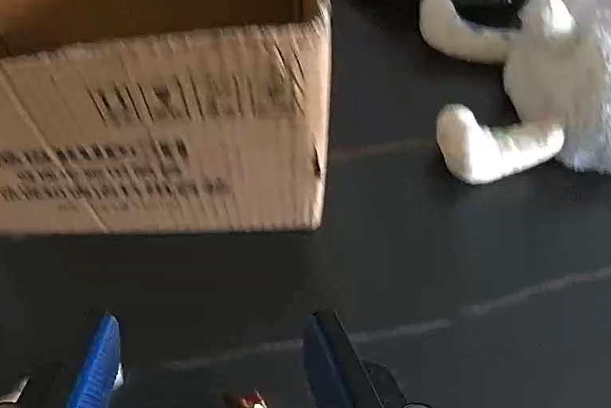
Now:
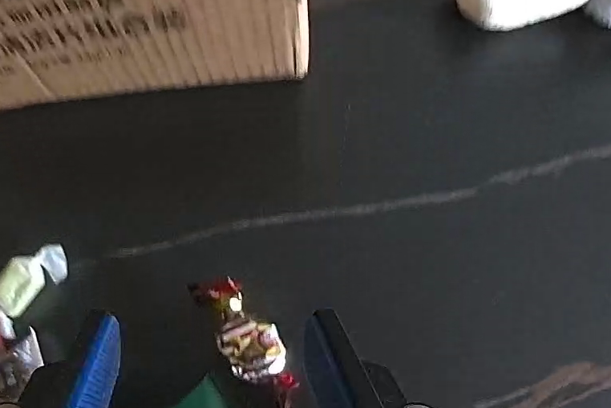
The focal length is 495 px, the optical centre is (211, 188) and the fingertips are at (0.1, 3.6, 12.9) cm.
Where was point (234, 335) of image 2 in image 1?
out of view
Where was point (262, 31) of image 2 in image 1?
[287, 198]
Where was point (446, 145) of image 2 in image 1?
[429, 284]
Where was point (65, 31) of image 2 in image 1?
[129, 188]
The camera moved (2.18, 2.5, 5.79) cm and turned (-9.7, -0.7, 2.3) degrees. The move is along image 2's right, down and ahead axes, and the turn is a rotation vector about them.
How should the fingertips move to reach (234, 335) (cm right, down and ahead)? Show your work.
In image 1: out of view, so can't triangulate
Depth by eye ≈ 17.3 cm
Right of the camera ≈ 0.8 cm
Down from the camera ≈ 5.3 cm
Offset = (right, down, depth) − fingertips = (0.8, 5.3, 17.3) − (0.1, 3.6, 12.9) = (0.7, 1.7, 4.4) cm
Would closing now pinch that exact spot? no
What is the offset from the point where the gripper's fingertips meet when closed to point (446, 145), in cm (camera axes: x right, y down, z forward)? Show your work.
In image 1: (429, 284)
Lens distortion: too large to triangulate
Depth by eye ≈ 20.5 cm
Right of the camera ≈ 10.6 cm
Down from the camera ≈ -1.9 cm
Offset = (right, down, depth) − fingertips = (10.6, -1.9, 20.5) − (0.1, 3.6, 12.9) = (10.5, -5.5, 7.6) cm
Would closing now pinch that exact spot? no
